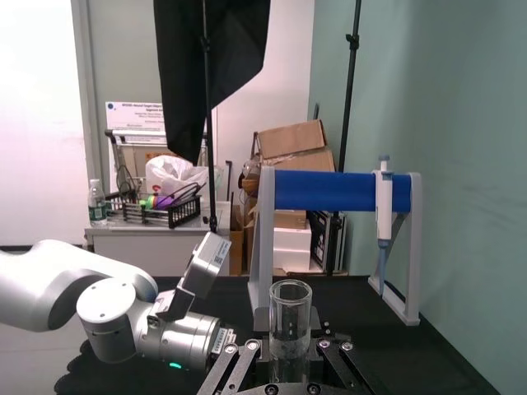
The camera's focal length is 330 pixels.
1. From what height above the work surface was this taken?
14.0 inches.
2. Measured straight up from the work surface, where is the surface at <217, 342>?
4.8 inches.
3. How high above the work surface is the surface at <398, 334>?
0.0 inches.
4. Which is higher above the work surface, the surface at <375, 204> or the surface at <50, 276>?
The surface at <375, 204>.
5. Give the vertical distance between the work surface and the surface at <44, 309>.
5.6 inches.
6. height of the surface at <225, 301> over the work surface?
0.0 inches.
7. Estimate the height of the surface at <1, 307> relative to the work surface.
5.6 inches.
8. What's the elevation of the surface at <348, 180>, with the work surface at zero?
10.2 inches.
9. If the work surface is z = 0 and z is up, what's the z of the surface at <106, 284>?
6.6 inches.
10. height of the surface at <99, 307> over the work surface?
6.1 inches.
